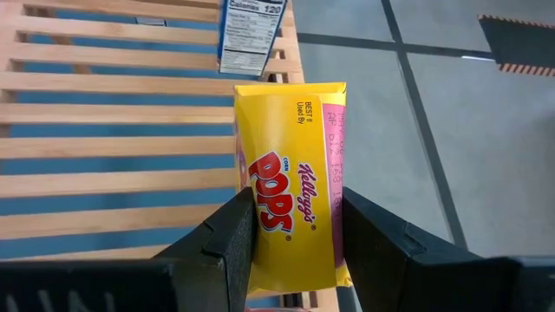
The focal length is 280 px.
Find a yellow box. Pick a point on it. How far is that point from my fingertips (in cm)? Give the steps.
Where the fingertips would meet: pixel (303, 203), depth ≈ 10.9 cm
Yellow box: pixel (290, 156), depth ≈ 9.2 cm
Forward = object depth - fingertip depth = 9.2 - 10.9 = -1.7 cm
Right of the fingertips ≈ -0.6 cm
Down from the fingertips ≈ -1.8 cm
Distance = √(forward² + right² + down²) = √((-1.7)² + (-0.6)² + (-1.8)²) = 2.5 cm
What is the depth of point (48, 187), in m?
0.191
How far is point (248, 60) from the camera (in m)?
0.227
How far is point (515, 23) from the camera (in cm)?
224.5
